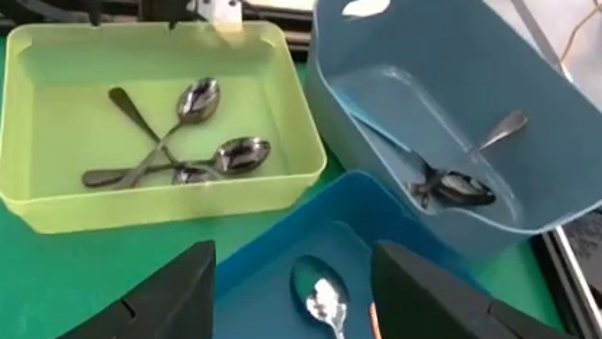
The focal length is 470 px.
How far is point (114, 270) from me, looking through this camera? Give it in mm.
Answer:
Somewhere near 362 mm.
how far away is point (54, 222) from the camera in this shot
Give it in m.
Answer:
I'd say 0.346 m.
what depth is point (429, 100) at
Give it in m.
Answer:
About 0.552 m from the camera.
